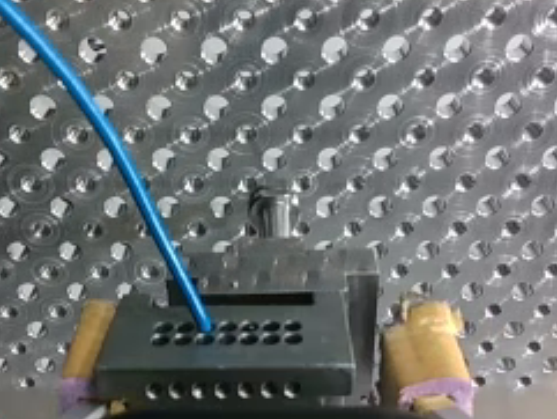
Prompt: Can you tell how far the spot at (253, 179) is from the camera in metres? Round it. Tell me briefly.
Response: Close to 0.25 meters.

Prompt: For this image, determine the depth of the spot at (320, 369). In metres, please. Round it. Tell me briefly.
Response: 0.11 meters.

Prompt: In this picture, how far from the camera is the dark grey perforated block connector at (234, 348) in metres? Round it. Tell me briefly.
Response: 0.11 meters or so.

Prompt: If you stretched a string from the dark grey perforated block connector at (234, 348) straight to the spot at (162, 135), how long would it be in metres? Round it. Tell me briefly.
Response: Looks like 0.14 meters.

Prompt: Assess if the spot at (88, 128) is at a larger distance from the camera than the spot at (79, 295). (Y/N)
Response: N

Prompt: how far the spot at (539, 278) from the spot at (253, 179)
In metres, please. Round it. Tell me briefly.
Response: Roughly 0.12 meters in a straight line.

